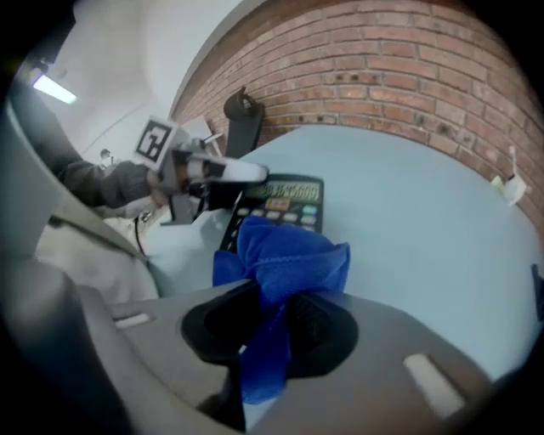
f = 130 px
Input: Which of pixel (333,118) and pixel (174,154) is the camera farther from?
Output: pixel (333,118)
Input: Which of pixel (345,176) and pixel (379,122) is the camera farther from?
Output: pixel (379,122)
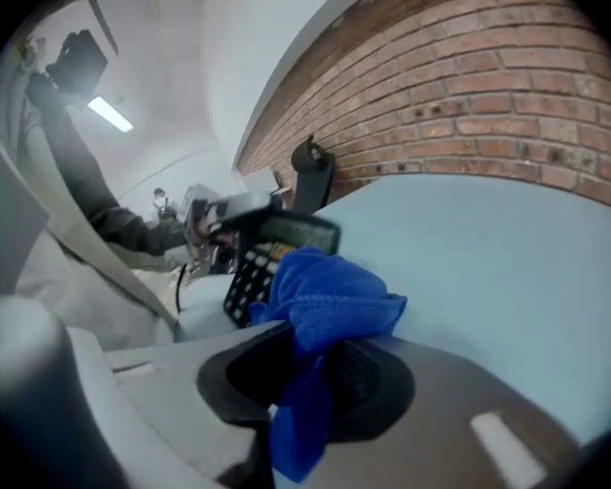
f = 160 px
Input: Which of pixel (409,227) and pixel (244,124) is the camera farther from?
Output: pixel (244,124)
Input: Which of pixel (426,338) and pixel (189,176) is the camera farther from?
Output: pixel (189,176)
